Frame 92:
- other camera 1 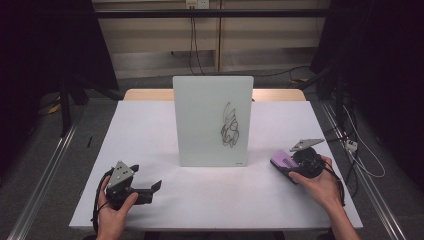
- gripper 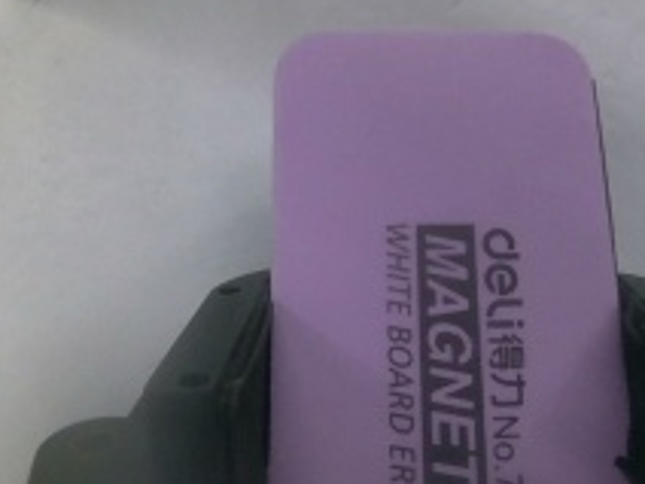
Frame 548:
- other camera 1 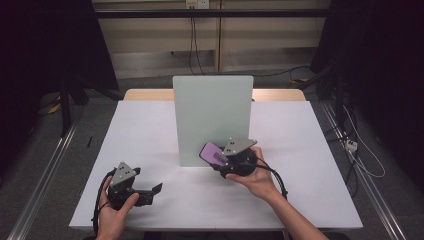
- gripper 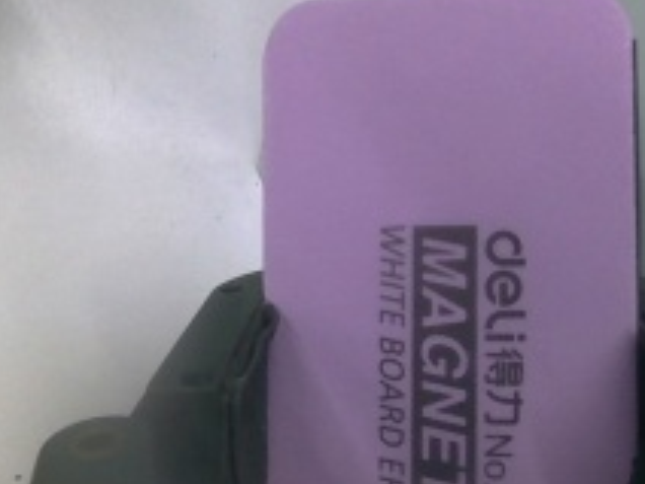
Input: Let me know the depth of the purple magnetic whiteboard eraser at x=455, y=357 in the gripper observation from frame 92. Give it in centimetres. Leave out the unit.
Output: 8.4
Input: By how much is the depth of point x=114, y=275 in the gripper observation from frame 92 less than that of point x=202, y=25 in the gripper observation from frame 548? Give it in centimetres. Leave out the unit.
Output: 14.0
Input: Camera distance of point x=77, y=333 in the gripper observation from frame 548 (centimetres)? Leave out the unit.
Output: 18.2
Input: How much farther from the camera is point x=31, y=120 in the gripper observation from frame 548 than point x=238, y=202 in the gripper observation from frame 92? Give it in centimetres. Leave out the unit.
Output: 9.1
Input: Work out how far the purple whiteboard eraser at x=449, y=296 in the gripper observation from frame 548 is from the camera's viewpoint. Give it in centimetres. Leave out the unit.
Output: 8.2
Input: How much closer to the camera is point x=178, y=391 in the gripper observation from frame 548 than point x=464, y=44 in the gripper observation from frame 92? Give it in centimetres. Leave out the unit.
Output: 2.6
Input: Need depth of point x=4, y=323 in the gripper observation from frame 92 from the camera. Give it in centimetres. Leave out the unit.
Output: 13.1
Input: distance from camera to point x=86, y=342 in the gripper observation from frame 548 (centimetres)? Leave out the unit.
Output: 18.0
